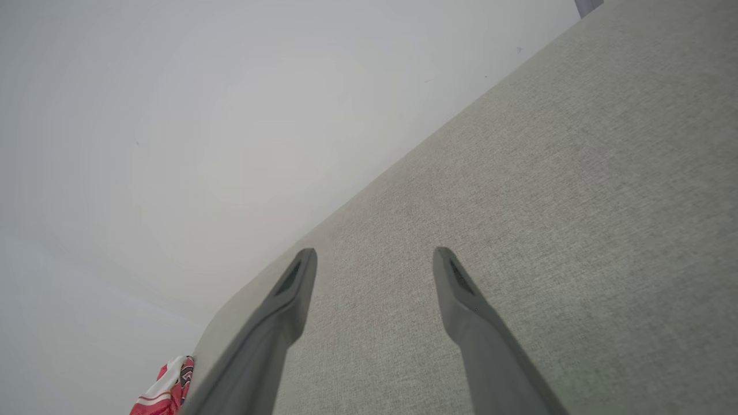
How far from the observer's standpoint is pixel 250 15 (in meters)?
0.46

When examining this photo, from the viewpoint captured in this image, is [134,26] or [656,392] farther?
[134,26]

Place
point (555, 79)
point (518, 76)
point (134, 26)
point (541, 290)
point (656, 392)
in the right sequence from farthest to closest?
point (134, 26)
point (518, 76)
point (555, 79)
point (541, 290)
point (656, 392)

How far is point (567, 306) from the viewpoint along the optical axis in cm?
15.1

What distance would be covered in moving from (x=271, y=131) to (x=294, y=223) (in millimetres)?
237

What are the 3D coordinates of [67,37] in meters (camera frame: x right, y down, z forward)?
(-0.522, -0.296, 0.466)

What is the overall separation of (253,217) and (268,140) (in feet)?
0.69

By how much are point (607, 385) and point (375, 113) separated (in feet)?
1.69

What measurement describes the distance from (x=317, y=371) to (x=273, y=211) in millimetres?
489

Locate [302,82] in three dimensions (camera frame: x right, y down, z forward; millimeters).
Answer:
(-116, -226, 521)

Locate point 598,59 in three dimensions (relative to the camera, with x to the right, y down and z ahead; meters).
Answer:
(0.214, -0.135, 0.254)

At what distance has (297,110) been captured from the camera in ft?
1.81

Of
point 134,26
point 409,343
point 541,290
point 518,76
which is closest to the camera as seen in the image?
point 541,290

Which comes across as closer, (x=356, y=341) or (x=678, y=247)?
(x=678, y=247)

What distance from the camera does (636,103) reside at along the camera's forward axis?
0.636 feet

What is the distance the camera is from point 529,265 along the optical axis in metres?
0.18

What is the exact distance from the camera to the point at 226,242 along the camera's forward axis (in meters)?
0.74

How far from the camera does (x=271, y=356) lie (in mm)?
70

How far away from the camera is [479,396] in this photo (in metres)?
0.07

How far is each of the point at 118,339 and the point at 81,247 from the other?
0.952ft

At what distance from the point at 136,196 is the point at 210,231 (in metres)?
0.18

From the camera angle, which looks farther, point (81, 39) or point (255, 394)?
point (81, 39)

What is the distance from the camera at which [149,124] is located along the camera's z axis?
0.56 metres
